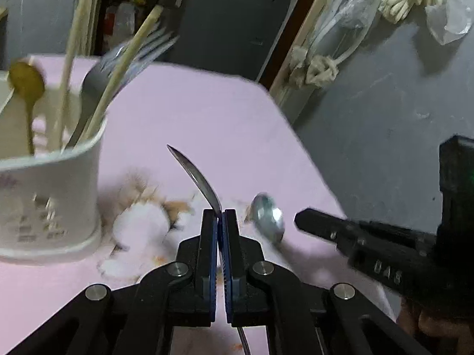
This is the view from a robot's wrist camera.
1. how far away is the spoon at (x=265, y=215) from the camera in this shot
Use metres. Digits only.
0.270
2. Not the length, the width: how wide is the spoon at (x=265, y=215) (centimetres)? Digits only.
3.2
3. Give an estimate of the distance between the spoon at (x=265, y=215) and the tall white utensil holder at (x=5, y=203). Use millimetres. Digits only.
236
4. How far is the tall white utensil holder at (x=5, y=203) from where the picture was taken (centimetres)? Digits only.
10.3
